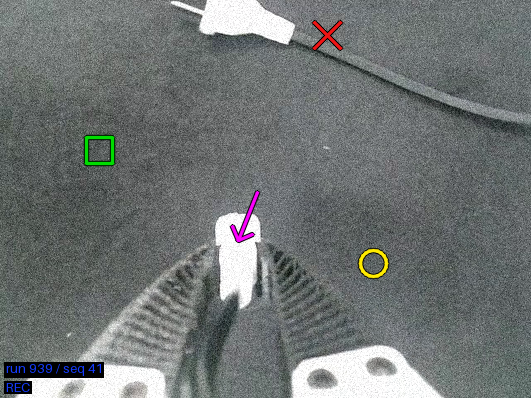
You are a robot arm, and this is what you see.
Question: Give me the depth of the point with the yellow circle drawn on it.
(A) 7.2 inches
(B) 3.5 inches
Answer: A

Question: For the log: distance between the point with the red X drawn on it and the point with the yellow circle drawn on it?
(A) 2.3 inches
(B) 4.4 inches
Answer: B

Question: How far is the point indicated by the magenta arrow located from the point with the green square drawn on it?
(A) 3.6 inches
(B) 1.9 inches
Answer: A

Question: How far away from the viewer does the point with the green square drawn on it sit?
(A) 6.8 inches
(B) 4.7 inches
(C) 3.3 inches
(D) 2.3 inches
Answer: A

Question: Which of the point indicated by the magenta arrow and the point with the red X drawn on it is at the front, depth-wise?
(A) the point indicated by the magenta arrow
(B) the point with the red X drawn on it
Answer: A

